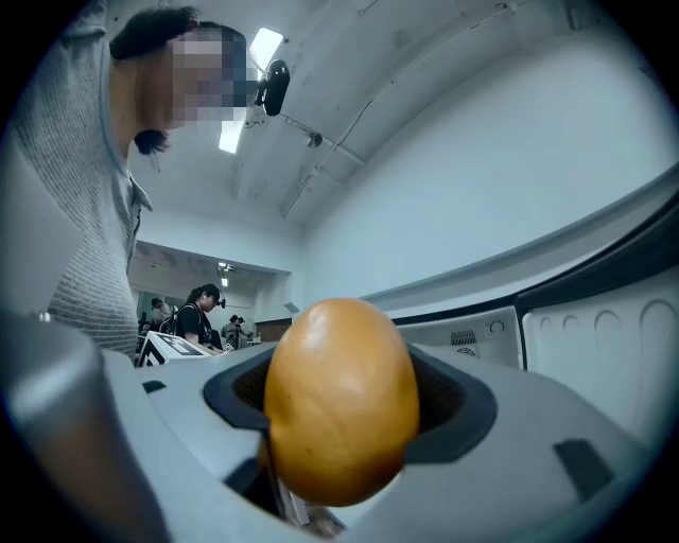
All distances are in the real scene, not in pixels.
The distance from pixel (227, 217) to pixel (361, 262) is 2.30 m.
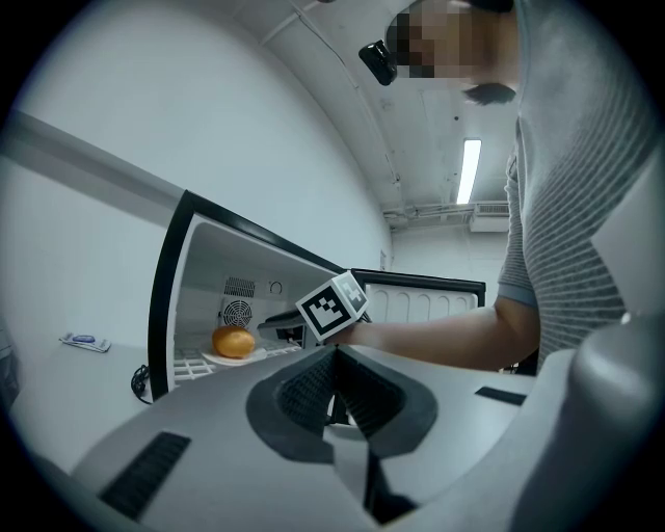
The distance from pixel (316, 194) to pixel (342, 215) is 0.43 m.
